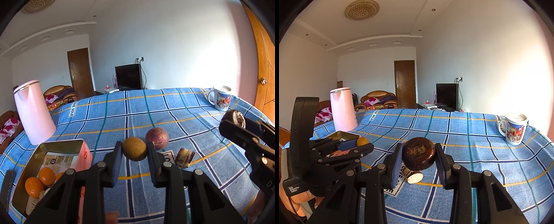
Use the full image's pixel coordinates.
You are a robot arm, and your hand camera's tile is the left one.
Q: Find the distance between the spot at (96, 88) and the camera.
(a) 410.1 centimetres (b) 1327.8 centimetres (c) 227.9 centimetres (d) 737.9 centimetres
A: (a) 410.1 centimetres
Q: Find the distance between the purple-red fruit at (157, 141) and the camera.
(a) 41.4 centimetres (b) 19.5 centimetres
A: (b) 19.5 centimetres
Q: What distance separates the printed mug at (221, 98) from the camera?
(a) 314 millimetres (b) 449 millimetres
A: (a) 314 millimetres
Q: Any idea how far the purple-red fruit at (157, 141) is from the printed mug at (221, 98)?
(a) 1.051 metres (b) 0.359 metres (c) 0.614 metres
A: (b) 0.359 metres
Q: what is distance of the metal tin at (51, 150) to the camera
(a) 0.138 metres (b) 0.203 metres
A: (b) 0.203 metres
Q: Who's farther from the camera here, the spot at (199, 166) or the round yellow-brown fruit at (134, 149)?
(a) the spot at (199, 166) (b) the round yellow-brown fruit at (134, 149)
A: (a) the spot at (199, 166)
